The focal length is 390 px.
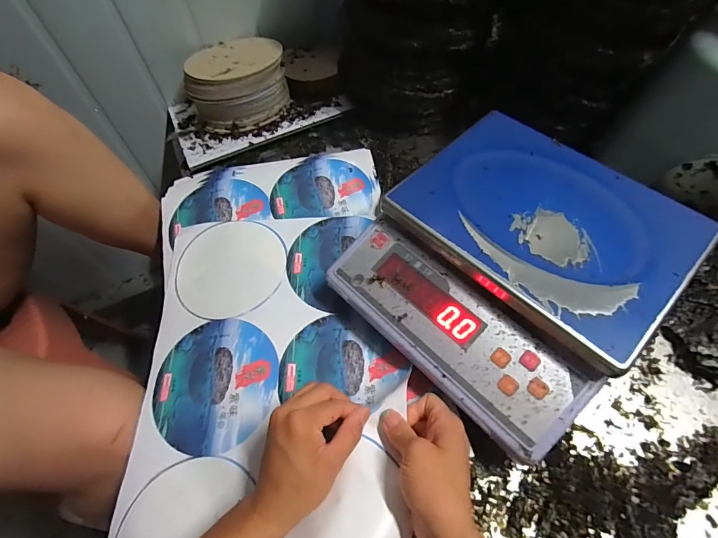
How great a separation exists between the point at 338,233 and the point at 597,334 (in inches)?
12.94

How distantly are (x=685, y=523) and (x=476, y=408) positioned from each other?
209 millimetres

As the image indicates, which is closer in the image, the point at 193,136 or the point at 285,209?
the point at 285,209

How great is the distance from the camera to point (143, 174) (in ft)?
2.62

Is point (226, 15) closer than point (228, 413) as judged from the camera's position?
No

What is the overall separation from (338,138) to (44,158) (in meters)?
0.39

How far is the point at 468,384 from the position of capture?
375 millimetres

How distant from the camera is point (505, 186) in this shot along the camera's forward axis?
43.1 cm

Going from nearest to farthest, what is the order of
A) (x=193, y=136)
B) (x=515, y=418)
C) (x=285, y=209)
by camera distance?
(x=515, y=418) < (x=285, y=209) < (x=193, y=136)

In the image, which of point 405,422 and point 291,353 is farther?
point 291,353

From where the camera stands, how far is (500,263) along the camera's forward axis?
0.38 metres

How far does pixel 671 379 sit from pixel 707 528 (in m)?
0.14

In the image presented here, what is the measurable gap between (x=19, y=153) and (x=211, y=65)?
0.32 m

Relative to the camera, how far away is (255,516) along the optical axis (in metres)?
0.32

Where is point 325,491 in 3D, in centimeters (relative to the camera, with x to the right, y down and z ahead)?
(-2.9, 19.0, 33.7)

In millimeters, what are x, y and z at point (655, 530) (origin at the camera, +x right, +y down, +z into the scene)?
(262, 232, 348)

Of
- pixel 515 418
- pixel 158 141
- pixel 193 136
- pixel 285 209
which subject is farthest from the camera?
pixel 158 141

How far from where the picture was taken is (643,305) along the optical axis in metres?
0.35

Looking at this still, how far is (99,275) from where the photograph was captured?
0.97 metres

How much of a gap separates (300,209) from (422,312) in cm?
25.5

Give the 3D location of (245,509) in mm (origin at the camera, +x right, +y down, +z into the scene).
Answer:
(-96, 202, 330)

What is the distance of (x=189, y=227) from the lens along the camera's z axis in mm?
560

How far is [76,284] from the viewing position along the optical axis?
929 mm
